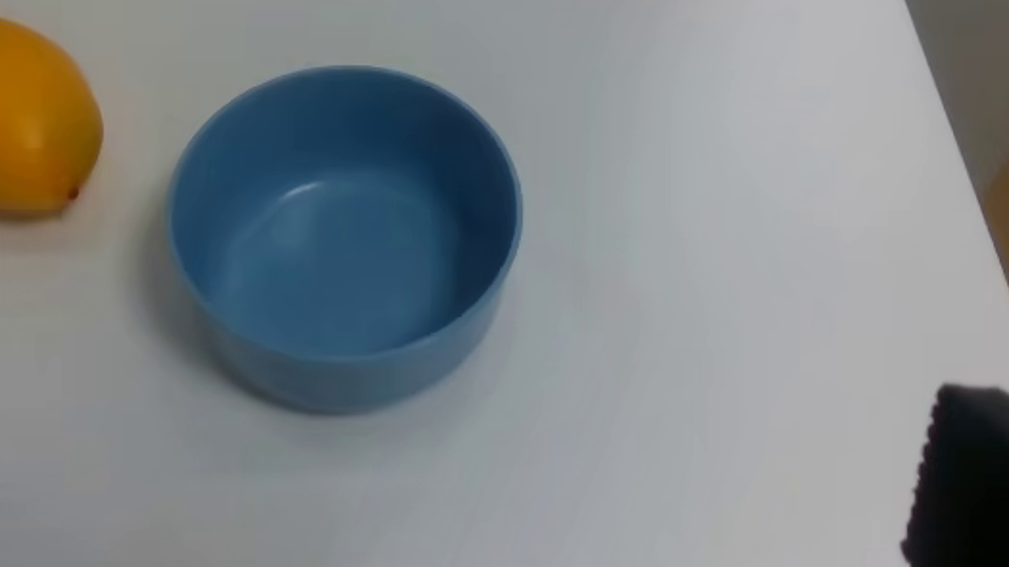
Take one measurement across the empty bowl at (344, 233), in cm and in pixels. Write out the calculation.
Actual size: about 11.7 cm
Edge pixels: (285, 75), (419, 390)
Apparent size = sqrt((419 - 285)^2 + (390 - 75)^2) = 342 px
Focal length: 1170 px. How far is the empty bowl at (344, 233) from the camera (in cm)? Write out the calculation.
Distance = focal length * actual size / apparent size = 1170 * 11.7 / 342 = 40.0 cm
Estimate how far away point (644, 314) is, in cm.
42.6
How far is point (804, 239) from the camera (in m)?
0.451
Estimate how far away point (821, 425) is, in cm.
40.3
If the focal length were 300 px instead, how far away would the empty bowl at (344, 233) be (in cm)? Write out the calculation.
Distance = focal length * actual size / apparent size = 300 * 11.7 / 342 = 10.3 cm
